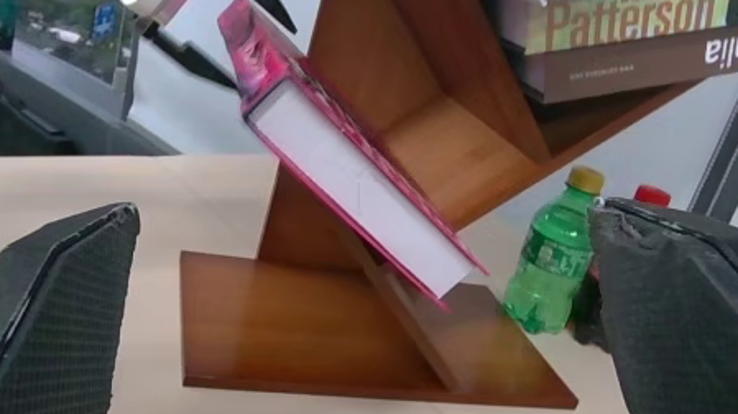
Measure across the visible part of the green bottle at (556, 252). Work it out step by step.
True span ≈ 15.4 cm
Edge pixels: (529, 332), (587, 166)
Apparent span = sqrt((587 - 529)^2 + (332 - 166)^2) = 176 px
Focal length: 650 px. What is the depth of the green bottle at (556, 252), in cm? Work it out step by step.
Depth = focal length * true span / apparent span = 650 * 15.4 / 176 = 56.9 cm
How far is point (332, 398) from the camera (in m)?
0.426
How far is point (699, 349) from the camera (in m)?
0.072
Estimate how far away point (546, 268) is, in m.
0.548
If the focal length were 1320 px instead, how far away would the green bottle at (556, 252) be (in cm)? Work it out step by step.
Depth = focal length * true span / apparent span = 1320 * 15.4 / 176 = 115.5 cm
